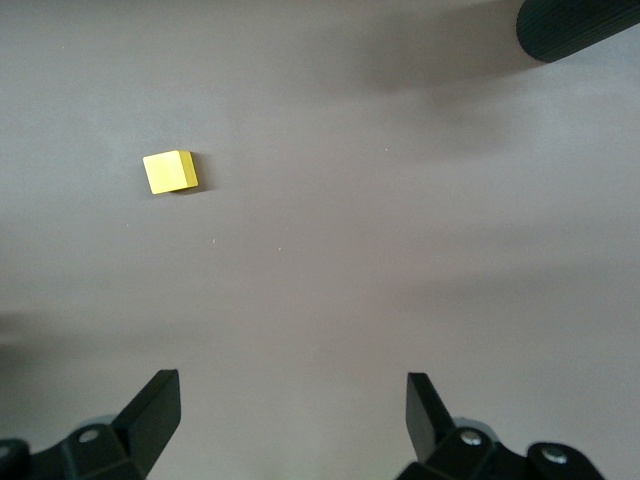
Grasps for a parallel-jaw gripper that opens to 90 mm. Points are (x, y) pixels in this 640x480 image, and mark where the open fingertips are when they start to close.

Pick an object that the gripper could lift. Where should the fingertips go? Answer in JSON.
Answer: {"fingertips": [[159, 150], [191, 195]]}

